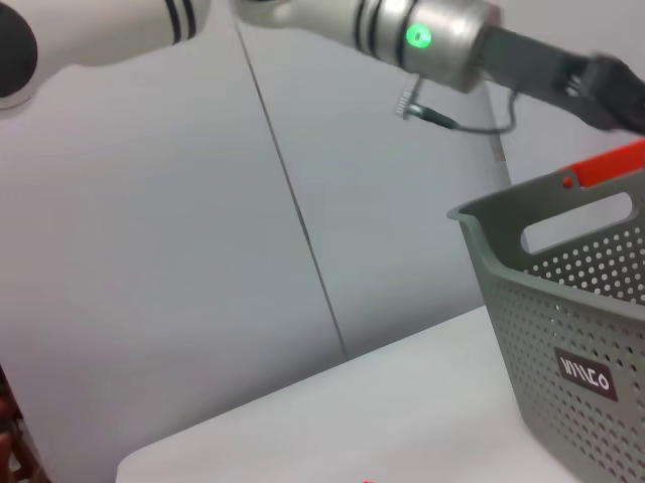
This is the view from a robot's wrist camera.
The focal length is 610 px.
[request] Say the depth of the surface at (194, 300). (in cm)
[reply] 80 cm, roughly.
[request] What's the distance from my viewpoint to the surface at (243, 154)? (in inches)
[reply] It's 31 in away.
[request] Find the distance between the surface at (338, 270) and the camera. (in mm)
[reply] Close to 845 mm.
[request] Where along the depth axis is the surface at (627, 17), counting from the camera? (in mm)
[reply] The camera is 578 mm from the surface at (627, 17).
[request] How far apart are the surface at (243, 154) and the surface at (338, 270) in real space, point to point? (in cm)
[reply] Roughly 20 cm.
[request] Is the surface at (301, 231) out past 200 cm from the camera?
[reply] no
